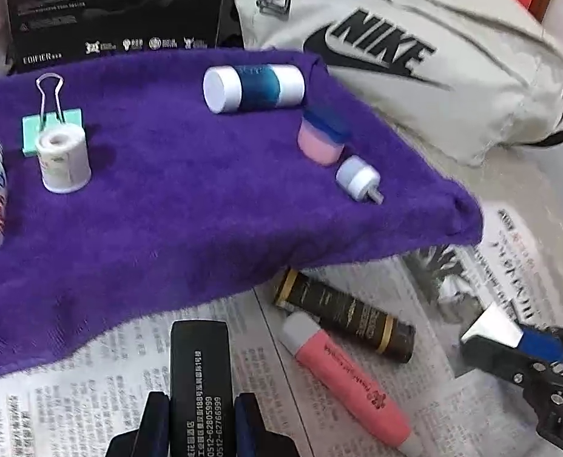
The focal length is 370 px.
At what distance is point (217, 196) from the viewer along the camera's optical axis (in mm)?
210

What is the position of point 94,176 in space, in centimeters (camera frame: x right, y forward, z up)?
(-10.6, 19.8, 3.5)

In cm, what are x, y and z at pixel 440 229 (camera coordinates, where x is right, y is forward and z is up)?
(10.5, 22.9, 0.4)

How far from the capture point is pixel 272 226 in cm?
15.8

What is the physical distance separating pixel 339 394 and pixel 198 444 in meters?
0.073

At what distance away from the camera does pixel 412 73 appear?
12.44 inches

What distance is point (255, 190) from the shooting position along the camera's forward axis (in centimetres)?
22.2

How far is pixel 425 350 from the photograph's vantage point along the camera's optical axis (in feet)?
0.605

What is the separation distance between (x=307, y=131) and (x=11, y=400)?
0.233 metres

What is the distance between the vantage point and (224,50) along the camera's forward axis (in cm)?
29.2

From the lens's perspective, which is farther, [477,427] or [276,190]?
[276,190]

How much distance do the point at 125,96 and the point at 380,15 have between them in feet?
0.790

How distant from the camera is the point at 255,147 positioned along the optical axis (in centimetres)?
25.3

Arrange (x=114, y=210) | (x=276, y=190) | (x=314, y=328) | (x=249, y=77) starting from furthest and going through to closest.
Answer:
(x=249, y=77), (x=276, y=190), (x=114, y=210), (x=314, y=328)

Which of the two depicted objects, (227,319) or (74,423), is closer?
(74,423)

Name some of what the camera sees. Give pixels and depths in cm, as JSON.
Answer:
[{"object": "small white cap", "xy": [357, 178], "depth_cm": 23.1}, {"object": "newspaper", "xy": [61, 434], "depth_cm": 10.7}, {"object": "blue-and-white cylinder", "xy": [255, 87], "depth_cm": 26.7}, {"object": "pink jar", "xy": [322, 137], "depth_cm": 24.4}, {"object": "purple towel", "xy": [146, 216], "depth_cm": 18.7}, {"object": "black bar", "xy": [202, 422], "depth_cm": 9.9}]

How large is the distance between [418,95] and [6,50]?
0.393 metres

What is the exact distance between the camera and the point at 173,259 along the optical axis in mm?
137
